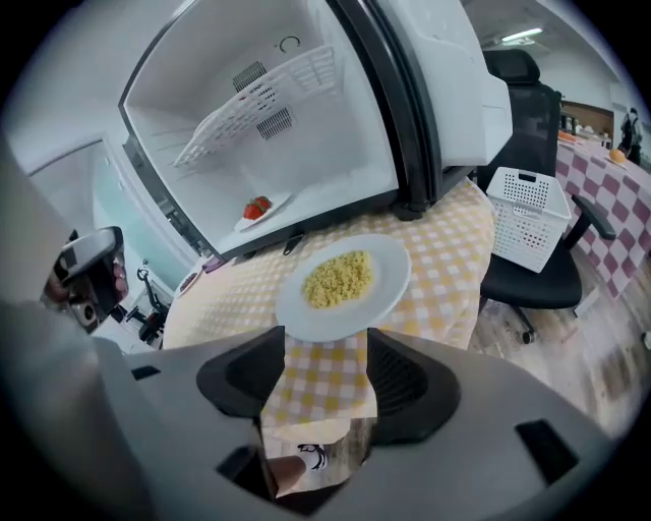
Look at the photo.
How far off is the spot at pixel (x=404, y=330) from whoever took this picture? 0.116 m
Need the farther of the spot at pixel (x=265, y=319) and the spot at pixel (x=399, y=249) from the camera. the spot at pixel (x=265, y=319)
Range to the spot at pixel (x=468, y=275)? 0.119 m
